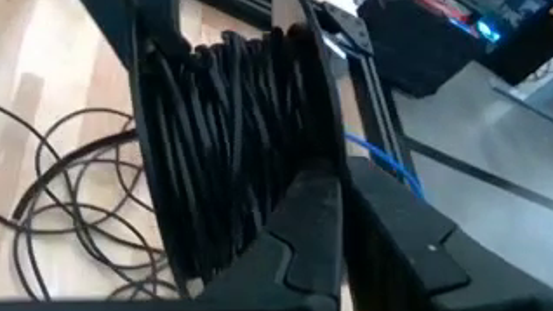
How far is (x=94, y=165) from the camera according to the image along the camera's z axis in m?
0.360

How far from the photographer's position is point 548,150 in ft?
9.733

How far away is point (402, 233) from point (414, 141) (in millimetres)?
2206

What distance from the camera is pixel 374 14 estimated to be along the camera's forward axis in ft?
6.777

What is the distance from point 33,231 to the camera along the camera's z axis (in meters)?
0.314

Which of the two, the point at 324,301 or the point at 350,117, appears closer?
the point at 324,301

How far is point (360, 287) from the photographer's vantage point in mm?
88

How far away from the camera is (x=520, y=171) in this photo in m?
2.619

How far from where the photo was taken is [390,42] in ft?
7.074

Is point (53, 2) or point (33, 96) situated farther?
point (53, 2)

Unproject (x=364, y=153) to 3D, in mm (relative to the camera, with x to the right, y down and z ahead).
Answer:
(83, -3, 532)

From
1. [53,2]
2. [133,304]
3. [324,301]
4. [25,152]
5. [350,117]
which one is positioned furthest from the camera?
[350,117]

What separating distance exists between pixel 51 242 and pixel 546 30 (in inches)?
123.68

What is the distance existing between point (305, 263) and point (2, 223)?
0.934ft

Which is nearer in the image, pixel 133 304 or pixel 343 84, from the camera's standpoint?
pixel 133 304

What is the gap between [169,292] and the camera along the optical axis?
342 millimetres

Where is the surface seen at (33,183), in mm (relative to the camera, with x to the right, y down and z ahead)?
(-140, 15, 329)

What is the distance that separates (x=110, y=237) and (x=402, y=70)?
209.5 centimetres

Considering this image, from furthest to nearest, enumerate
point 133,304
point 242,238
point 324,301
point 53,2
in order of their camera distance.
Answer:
point 53,2 > point 242,238 > point 324,301 > point 133,304

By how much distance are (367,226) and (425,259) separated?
0.014m

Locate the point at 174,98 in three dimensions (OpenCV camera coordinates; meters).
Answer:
(-0.022, -0.012, 0.120)

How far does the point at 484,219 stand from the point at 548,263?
1.167 ft

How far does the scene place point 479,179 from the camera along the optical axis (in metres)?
2.347
